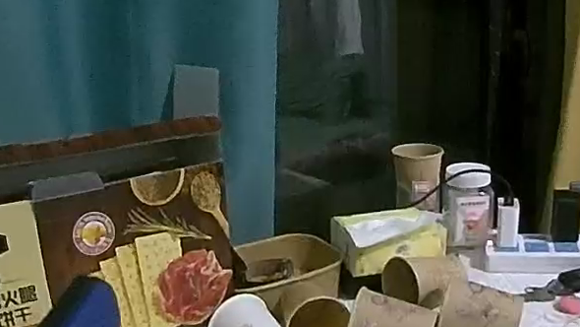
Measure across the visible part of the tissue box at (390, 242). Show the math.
Physical size ≈ 14.0 cm
Opposite edges: (338, 249), (446, 236)
Size in pixels = √((446 − 338)² + (249 − 236)²) = 109 px
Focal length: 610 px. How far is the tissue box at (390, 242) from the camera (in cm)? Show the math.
Depth = focal length × physical size / size in pixels = 610 × 14.0 / 109 = 78.3 cm
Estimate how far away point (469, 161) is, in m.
1.439
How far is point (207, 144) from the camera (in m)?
0.589
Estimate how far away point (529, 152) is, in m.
1.350
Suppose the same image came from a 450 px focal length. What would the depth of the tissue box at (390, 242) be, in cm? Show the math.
Depth = focal length × physical size / size in pixels = 450 × 14.0 / 109 = 57.8 cm
